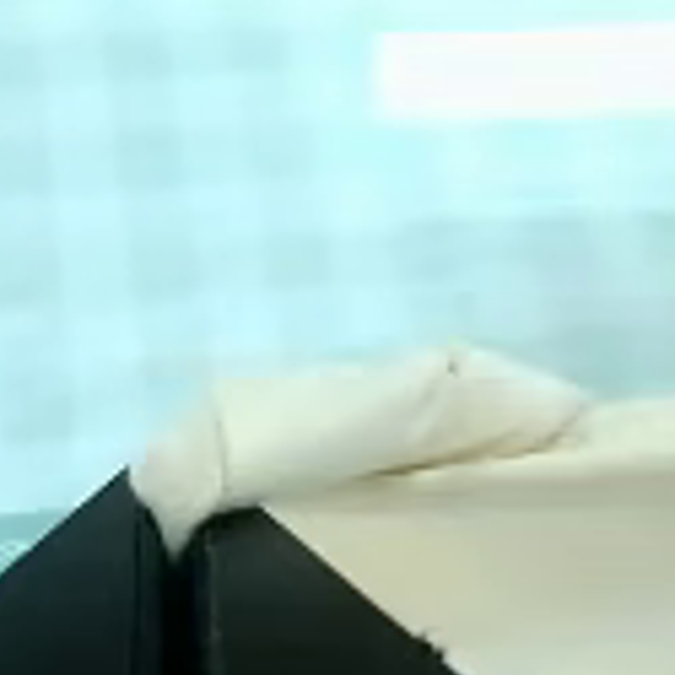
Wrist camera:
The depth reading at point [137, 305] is 715 mm.
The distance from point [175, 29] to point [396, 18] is 144 mm.
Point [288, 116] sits 794 mm from the camera.
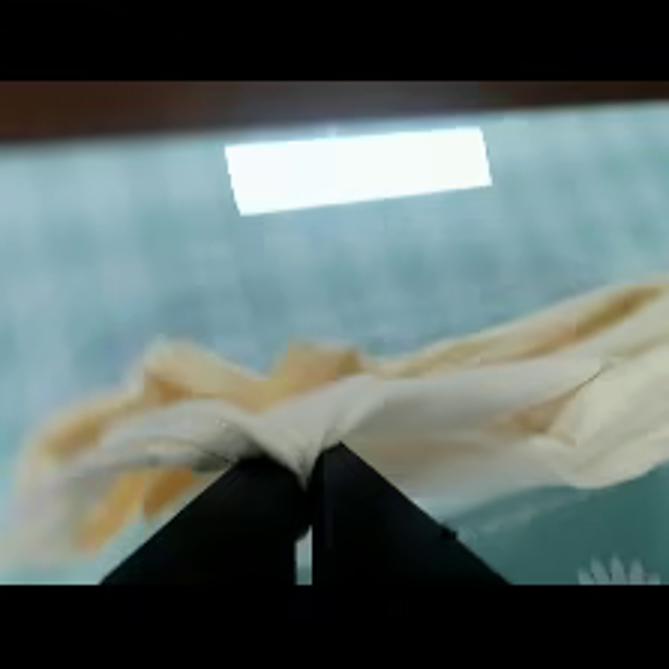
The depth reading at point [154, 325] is 608 mm.
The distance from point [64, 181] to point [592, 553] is 572 mm.
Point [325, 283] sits 676 mm from the camera.
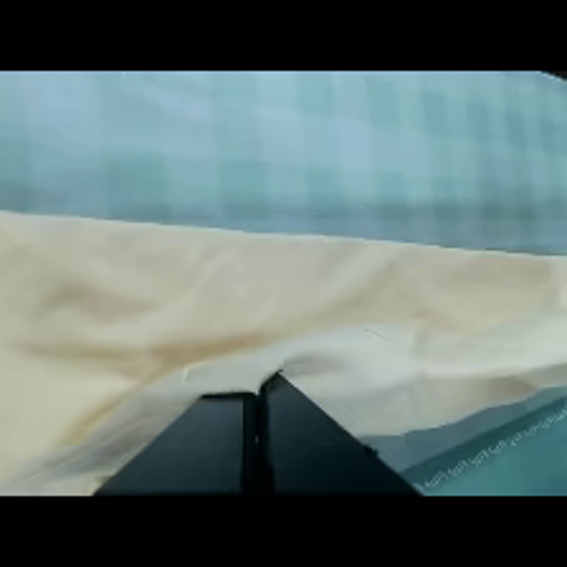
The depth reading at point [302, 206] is 424 mm.
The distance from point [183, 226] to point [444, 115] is 316 mm.
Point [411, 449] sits 475 mm from the camera.
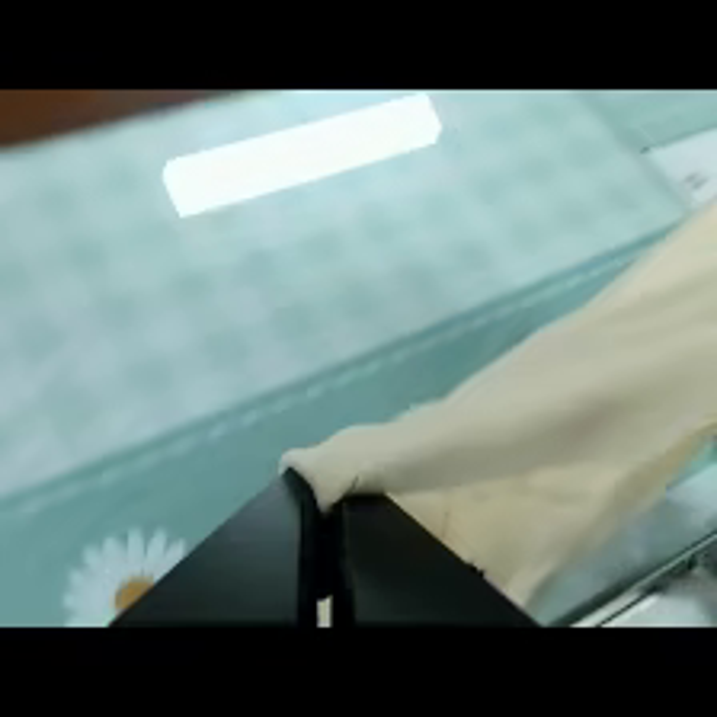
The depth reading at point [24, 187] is 774 mm.
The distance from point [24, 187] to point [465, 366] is 480 mm.
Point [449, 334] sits 790 mm from the camera.
